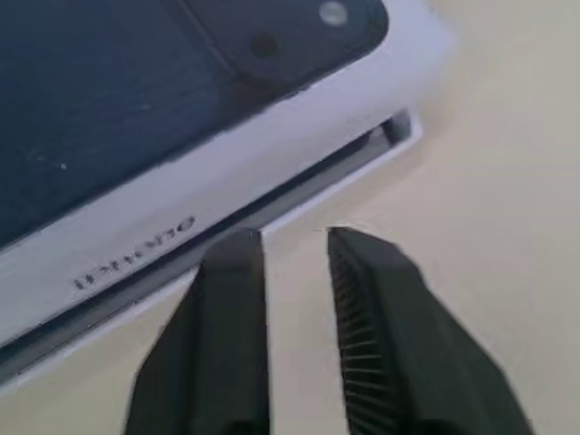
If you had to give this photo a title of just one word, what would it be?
Reaching
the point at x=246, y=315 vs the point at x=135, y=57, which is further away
the point at x=135, y=57
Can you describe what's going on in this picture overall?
Two dark gripper fingers, one with visible ridges, point up from the bottom of the view over a plain cream-coloured surface. Beside them, at an angle, lies a white-edged, box-like object with a dark glossy top, some lettering along its side and a dark gap below the upper part. The picture is fairly blurry.
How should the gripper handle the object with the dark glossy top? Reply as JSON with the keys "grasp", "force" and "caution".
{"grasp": "close the fingers on opposite sides of the white edge", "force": "gentle", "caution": "avoid scratching the glossy top, and watch the gap along the side in case the upper part comes loose"}
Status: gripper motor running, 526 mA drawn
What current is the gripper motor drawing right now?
526 mA
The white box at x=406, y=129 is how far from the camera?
approx. 163mm
